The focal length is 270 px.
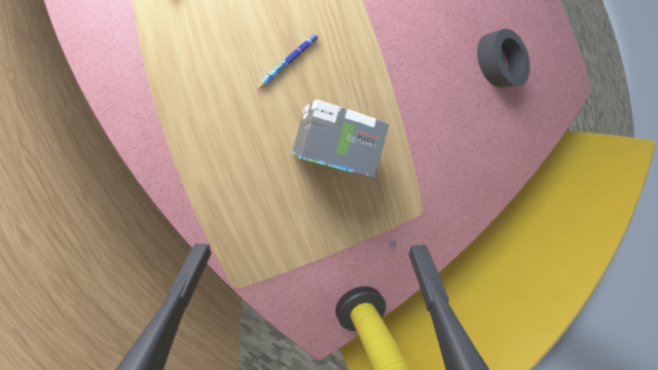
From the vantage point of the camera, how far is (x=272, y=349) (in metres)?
1.384

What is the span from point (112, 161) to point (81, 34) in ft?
1.675

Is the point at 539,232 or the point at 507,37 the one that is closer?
the point at 507,37

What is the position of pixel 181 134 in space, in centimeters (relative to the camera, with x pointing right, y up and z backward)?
(-20.4, 7.1, -33.3)

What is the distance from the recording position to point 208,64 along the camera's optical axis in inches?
12.71

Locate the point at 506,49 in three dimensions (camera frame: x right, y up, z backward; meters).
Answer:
(0.359, 0.274, -0.419)

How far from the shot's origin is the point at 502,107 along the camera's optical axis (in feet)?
1.475

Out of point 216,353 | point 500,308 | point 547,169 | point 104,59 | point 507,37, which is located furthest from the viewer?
point 547,169

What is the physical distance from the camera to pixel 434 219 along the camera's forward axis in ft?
1.494

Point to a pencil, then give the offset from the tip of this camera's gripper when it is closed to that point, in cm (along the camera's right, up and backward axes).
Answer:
[287,61], offset (-4.6, 20.2, -20.4)

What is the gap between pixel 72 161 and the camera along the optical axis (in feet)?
1.516

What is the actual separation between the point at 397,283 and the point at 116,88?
0.568 meters

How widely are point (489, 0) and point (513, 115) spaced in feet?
0.824

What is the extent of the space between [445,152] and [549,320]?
414mm

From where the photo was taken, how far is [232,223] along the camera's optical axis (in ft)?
1.228

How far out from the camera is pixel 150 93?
31.1 cm

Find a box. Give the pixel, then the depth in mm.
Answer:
(340, 139), 291 mm

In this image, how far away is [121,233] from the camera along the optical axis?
1.731 feet
